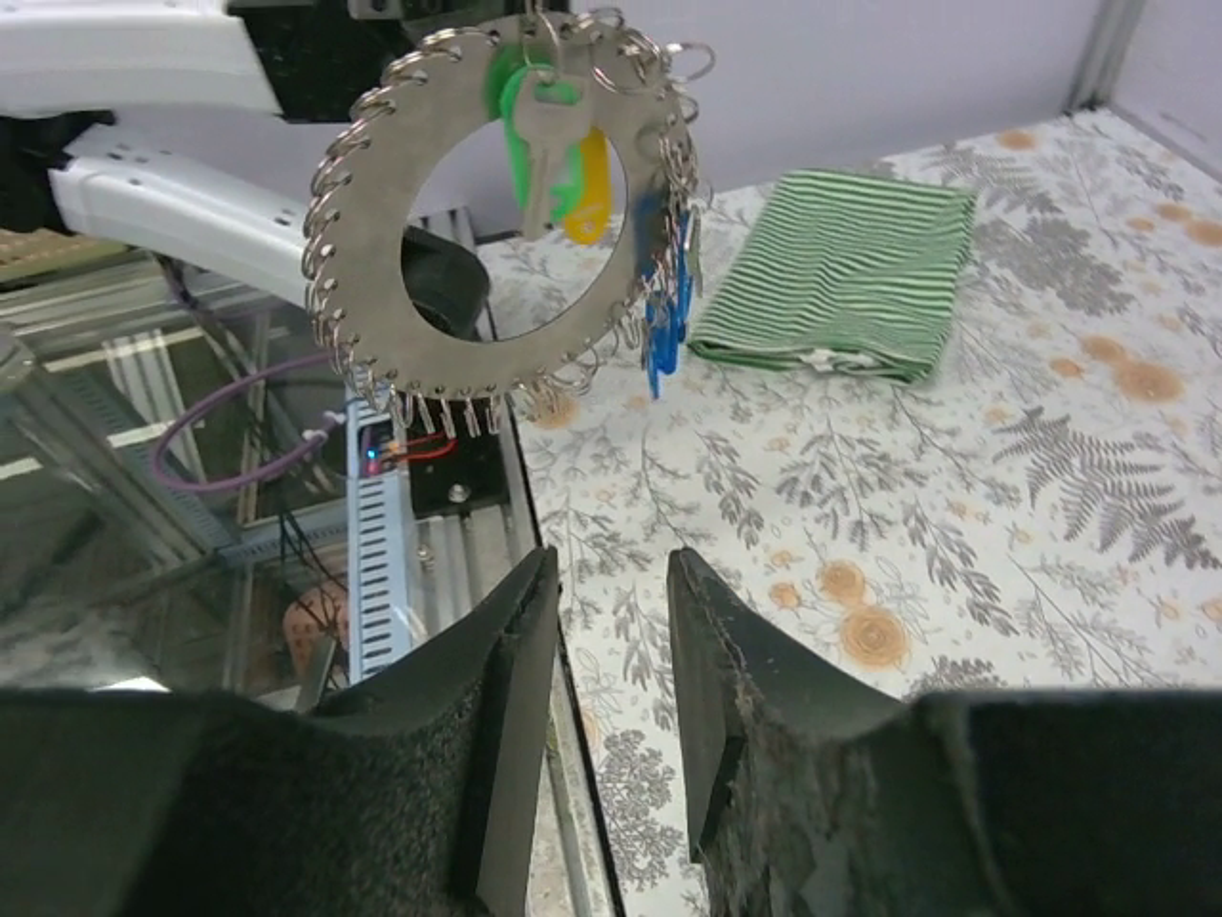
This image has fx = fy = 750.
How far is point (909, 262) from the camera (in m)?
0.649
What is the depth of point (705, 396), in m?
0.587
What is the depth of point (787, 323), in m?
0.612
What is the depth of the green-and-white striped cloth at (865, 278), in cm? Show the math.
True span: about 18.6 cm
Edges: (736, 261), (956, 291)
Apparent span = sqrt((956 - 736)^2 + (291 - 261)^2) = 222 px
Distance = focal length * true span / apparent span = 750 * 18.6 / 222 = 62.8 cm
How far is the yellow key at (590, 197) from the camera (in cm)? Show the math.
True span: about 3.5 cm
Edges: (580, 244), (605, 136)
Apparent span = sqrt((605 - 580)^2 + (244 - 136)^2) = 111 px
Distance = focal length * true span / apparent span = 750 * 3.5 / 111 = 23.6 cm
